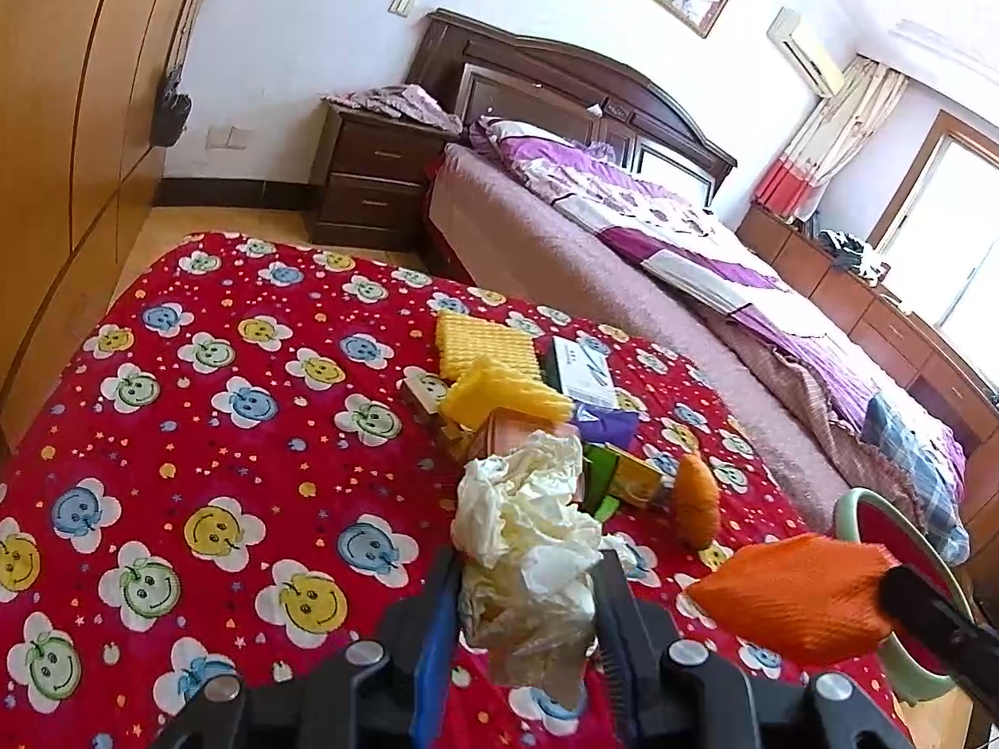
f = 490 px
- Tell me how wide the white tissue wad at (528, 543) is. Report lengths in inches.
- Best guess: 1.1 in.
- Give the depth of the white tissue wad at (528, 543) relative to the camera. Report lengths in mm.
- About 102 mm from the camera.
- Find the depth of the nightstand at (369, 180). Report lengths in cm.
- The depth is 148.7 cm.
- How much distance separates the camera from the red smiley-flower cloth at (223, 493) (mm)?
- Maybe 195 mm.
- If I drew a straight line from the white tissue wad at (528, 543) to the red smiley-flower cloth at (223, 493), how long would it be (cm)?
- Somewhere around 17.2 cm.
